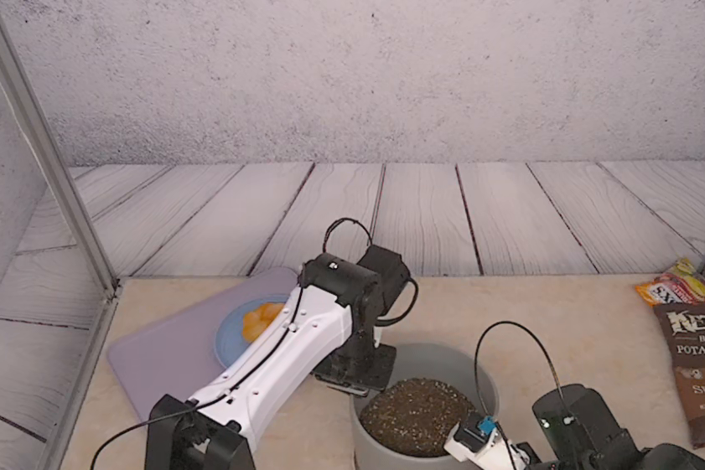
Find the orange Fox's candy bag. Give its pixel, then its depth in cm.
(683, 286), 117.7 cm
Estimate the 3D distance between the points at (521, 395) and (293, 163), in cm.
55.1
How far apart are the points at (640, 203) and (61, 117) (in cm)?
99.3
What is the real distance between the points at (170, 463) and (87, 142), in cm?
71.7
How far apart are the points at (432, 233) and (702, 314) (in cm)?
49.9
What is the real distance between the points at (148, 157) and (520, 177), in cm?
63.4
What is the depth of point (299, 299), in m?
0.632
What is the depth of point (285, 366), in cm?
58.1
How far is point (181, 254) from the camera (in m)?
1.226
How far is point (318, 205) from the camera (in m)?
1.142
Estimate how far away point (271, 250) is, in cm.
122.2
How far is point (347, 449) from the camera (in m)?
0.983
